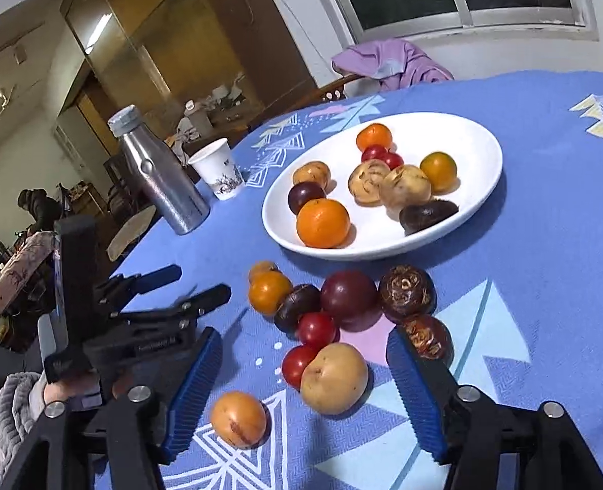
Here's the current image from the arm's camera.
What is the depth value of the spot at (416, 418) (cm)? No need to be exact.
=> 8 centimetres
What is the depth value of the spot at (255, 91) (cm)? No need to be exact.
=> 118 centimetres
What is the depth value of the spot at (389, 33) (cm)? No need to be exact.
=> 120 centimetres
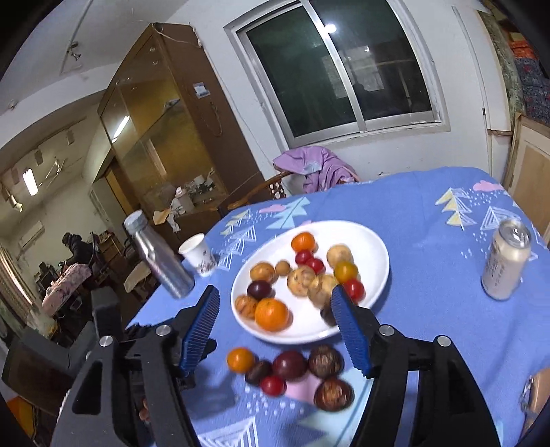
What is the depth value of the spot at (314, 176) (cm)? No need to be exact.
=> 110 centimetres
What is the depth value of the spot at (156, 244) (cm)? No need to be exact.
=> 40 centimetres
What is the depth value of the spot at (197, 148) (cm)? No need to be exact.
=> 117 centimetres
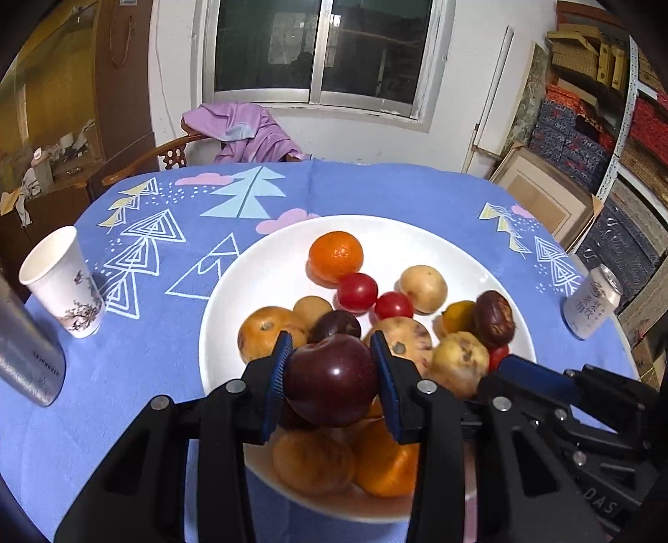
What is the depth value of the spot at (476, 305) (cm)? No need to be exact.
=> 16 centimetres
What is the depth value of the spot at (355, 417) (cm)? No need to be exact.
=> 9 centimetres
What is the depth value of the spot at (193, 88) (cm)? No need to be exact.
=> 83 centimetres
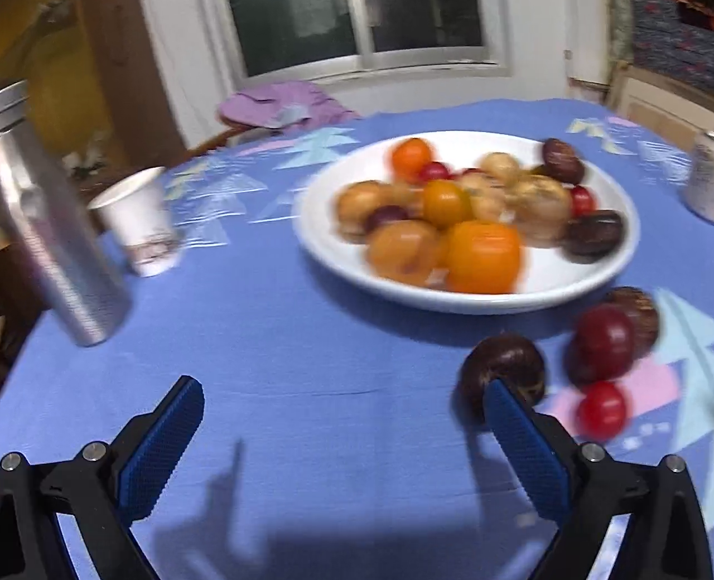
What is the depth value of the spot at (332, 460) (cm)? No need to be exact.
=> 14 centimetres
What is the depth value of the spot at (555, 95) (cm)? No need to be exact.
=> 113 centimetres
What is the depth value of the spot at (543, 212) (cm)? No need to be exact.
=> 19 centimetres
